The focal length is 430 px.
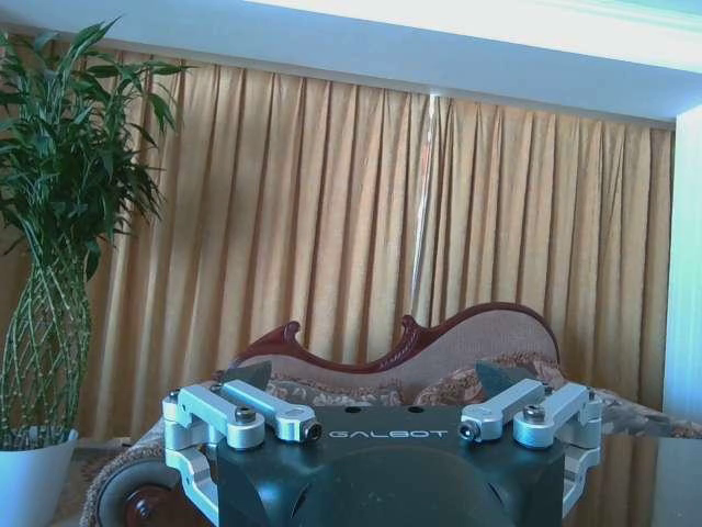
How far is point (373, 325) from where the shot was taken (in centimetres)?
267.3

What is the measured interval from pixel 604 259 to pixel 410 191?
1415 mm

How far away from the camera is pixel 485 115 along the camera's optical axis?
284.2 cm

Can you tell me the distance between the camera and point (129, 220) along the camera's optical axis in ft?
8.298

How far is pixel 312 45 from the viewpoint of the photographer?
2.173 metres

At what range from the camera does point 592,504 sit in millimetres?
616

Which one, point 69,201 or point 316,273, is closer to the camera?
point 69,201

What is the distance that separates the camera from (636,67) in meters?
2.066

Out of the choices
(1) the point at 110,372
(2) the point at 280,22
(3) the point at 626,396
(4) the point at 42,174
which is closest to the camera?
(4) the point at 42,174

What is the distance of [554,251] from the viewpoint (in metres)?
2.860

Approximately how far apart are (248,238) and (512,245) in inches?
66.57

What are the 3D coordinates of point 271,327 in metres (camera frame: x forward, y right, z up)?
(2.571, -0.480, -0.348)

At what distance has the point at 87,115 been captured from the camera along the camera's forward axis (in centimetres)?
173.2

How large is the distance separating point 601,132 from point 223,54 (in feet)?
8.239

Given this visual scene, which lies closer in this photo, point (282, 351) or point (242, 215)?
point (282, 351)

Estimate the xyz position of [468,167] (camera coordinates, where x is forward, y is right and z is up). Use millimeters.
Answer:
(2808, 758, 660)

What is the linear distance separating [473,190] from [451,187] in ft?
0.513

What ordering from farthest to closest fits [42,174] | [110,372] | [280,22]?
[110,372] > [280,22] > [42,174]

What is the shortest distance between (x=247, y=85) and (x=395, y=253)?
53.96 inches

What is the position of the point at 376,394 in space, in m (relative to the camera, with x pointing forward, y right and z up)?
(1.886, 0.107, -0.547)

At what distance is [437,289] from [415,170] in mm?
760

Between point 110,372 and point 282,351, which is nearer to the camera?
point 282,351

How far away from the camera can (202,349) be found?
2.583m
